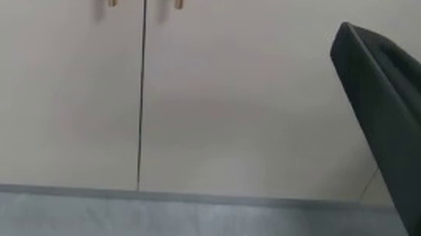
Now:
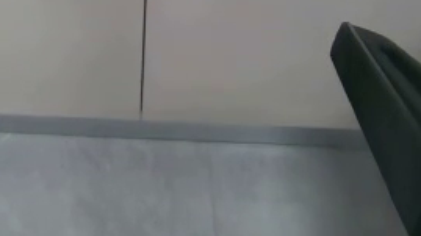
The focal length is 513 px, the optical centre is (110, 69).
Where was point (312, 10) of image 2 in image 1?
[279, 115]
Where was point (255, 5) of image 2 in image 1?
[232, 111]
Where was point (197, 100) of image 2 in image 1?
[186, 177]
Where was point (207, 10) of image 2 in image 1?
[192, 114]
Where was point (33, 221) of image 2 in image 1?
out of view
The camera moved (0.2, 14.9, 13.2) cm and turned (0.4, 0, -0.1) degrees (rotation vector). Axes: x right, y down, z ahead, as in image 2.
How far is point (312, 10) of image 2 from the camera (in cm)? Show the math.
Match in image 1: (279, 115)
Lens distortion: small
Corrected for the turn = (279, 115) rotated by (-0.4, 0, 0.1) degrees = (279, 119)
Shift in y = 119 - 10 = 109 px
Pixels from centre = 119 - 69 = 50 px
Depth = (focal length * move down - pixels from centre * move ahead) / shift = (513 * 14.9 - 50 * 13.2) / 109 = (7643.7 - 660) / 109 = 6983.7 / 109 = 64.1 cm
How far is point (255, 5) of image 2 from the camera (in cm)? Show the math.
Match in image 1: (232, 111)
Lens distortion: small
Corrected for the turn = (232, 111) rotated by (-0.4, 0, 0.1) degrees = (232, 115)
Shift in y = 115 - 5 = 110 px
Pixels from centre = 115 - 69 = 46 px
Depth = (focal length * move down - pixels from centre * move ahead) / shift = (513 * 14.9 - 46 * 13.2) / 110 = (7643.7 - 607.2) / 110 = 7036.5 / 110 = 64.0 cm
